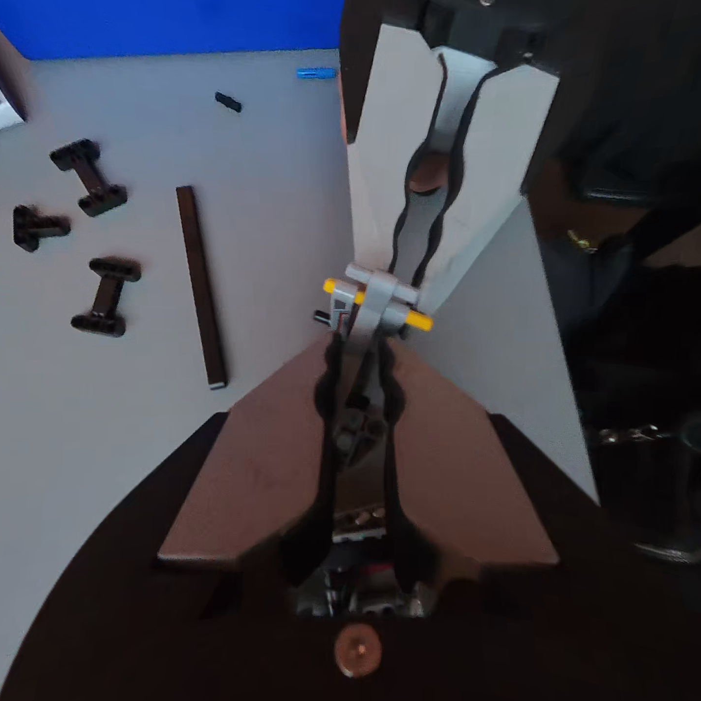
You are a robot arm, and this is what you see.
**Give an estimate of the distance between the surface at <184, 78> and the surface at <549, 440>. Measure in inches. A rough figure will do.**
12 in

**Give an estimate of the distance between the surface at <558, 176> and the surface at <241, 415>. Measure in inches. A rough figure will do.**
52 in

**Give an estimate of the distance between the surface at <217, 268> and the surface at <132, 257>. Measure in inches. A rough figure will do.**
2 in

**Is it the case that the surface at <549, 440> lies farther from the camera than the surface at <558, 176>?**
no

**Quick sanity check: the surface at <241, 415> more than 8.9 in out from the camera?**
no

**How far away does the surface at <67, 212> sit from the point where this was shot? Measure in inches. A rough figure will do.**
9 in

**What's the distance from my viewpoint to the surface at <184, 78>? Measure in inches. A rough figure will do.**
10 in

